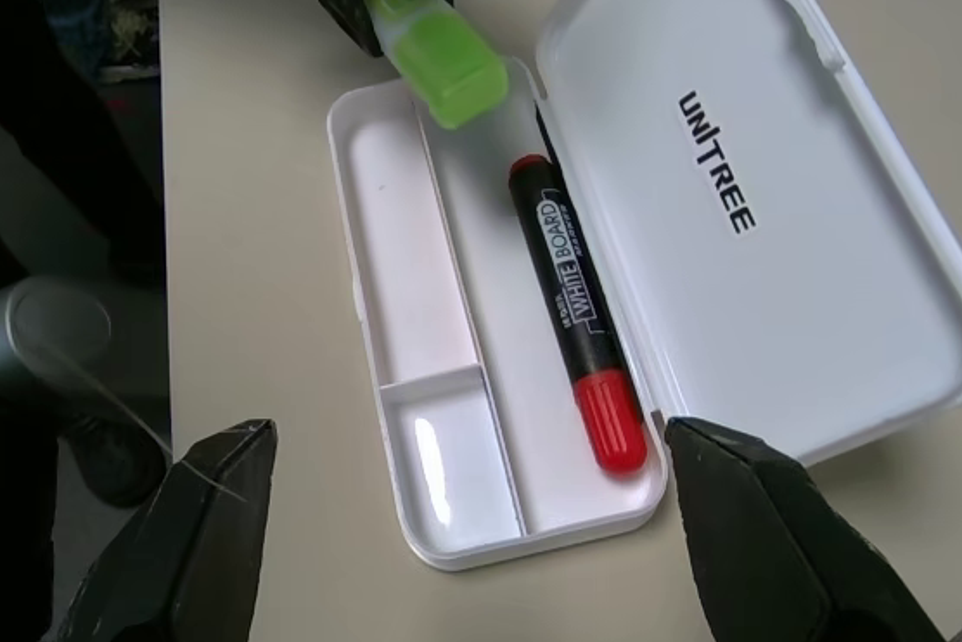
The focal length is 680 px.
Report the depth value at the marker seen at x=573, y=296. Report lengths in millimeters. Its depth is about 235 millimeters.
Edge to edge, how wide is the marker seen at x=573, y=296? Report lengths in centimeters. 1.9 centimeters wide.
